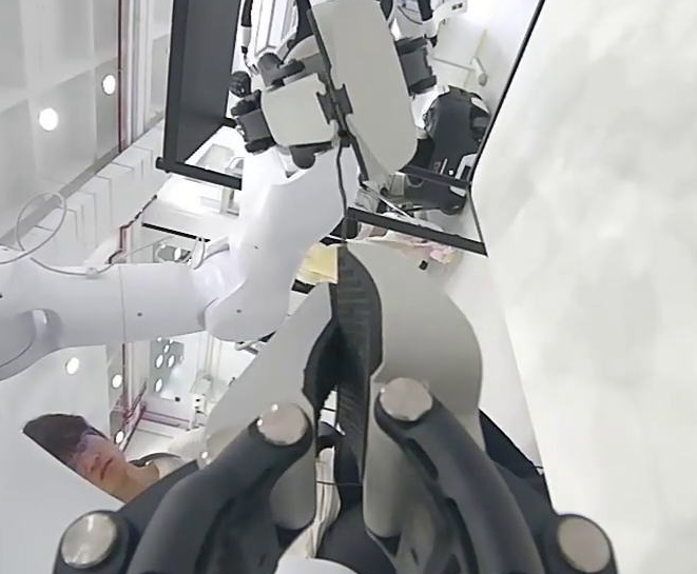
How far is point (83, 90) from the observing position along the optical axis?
4096 mm

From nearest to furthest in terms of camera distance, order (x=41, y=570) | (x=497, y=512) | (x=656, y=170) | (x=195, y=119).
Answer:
(x=497, y=512), (x=656, y=170), (x=41, y=570), (x=195, y=119)

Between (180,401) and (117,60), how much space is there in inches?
117.84

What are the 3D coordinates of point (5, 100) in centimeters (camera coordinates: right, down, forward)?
(-226.5, -120.6, 326.9)

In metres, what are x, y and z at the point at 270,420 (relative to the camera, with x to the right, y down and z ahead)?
(-0.014, 0.023, 0.089)

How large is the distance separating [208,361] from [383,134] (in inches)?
172.36

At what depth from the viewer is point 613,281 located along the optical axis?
0.255 metres

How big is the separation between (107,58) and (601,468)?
4.967 meters

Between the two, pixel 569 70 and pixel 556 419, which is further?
pixel 569 70

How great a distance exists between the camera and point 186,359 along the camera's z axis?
431.0cm

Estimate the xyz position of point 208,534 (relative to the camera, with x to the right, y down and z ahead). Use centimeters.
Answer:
(-1.9, 3.3, 6.9)

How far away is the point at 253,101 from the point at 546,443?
0.234 m

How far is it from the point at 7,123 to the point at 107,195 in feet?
2.948

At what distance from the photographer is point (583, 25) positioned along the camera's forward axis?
363 mm

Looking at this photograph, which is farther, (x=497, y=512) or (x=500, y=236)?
(x=500, y=236)

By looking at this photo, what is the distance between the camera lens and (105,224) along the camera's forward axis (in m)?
4.168

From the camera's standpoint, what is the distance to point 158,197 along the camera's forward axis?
14.484 feet

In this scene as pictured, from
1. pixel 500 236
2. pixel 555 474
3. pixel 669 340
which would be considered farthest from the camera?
pixel 500 236

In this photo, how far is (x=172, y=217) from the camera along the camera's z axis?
4.390 m

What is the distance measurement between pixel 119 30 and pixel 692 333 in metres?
4.956

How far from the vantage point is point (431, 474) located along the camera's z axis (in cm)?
7.8

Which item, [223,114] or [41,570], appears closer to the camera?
[41,570]

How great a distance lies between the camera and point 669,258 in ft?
0.710
